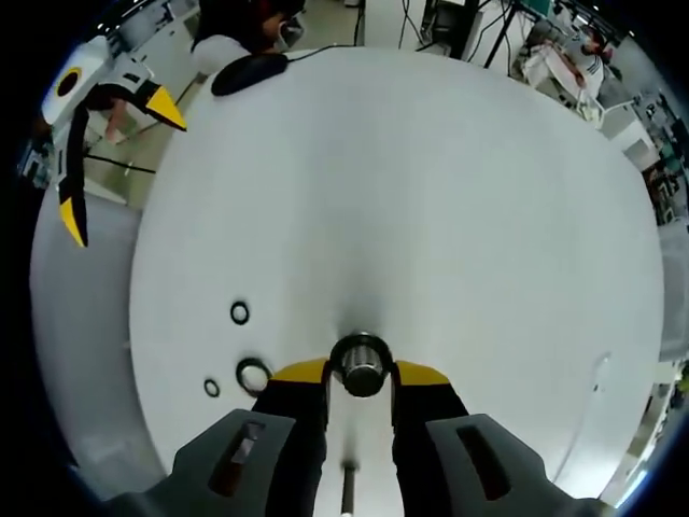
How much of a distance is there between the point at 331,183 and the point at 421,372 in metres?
0.15

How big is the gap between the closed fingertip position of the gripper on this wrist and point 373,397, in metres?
0.04

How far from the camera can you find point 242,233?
0.17 meters

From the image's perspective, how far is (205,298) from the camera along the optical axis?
0.538 feet

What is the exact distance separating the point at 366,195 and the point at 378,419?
6.91 inches

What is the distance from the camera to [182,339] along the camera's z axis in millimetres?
158

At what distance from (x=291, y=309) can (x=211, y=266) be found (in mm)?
81

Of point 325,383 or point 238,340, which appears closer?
point 325,383

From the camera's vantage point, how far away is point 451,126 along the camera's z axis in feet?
0.61

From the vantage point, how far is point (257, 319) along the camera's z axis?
16.1 cm

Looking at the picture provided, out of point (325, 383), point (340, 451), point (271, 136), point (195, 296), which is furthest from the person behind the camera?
point (271, 136)

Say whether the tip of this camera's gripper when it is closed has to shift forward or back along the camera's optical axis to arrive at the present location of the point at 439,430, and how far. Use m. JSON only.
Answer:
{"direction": "back", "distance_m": 0.074}

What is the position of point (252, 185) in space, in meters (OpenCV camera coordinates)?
(-0.088, -0.069, 0.180)

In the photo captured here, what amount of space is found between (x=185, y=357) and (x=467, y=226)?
0.893 ft

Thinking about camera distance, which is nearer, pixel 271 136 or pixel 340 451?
pixel 340 451

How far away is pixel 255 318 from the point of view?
0.528 ft

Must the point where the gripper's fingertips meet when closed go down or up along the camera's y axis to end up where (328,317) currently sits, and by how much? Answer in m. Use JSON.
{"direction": "up", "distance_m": 0.024}

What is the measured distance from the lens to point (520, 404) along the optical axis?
14.0 cm

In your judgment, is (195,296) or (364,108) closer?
(195,296)

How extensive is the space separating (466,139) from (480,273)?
0.441ft

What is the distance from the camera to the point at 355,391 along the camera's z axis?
92mm

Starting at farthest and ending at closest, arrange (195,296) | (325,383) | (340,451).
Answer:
(195,296)
(340,451)
(325,383)

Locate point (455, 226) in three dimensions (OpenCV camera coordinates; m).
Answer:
(0.083, -0.030, 0.169)

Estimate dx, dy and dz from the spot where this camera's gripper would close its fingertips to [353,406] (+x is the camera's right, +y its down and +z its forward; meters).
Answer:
(-0.003, 0.045, 0.023)

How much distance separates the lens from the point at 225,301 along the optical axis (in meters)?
0.16

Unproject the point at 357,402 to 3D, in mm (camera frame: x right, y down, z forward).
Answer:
(4, 103, 149)

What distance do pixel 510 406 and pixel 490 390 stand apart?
0.04 m
